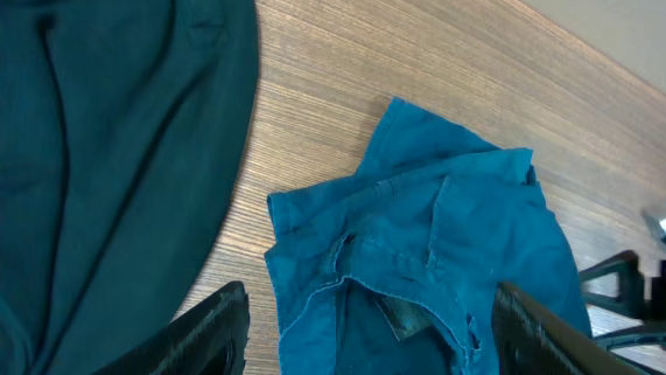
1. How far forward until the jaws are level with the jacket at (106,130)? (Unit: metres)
0.136 m
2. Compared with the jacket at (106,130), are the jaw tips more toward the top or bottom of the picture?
Bottom
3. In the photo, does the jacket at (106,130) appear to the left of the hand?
Yes
